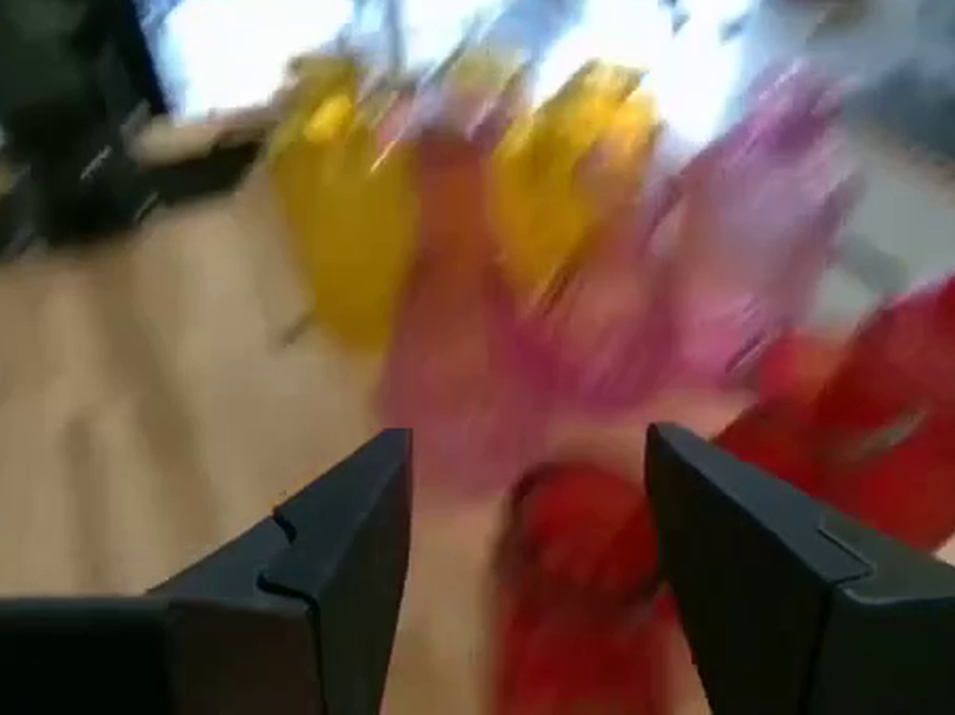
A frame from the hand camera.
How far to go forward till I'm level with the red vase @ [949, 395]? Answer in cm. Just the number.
6.9
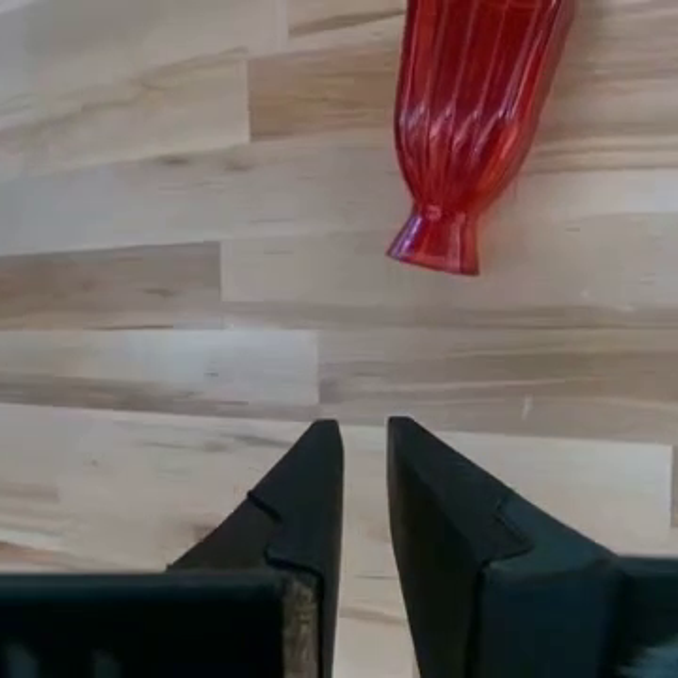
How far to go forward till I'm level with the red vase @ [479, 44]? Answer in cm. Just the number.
12.7
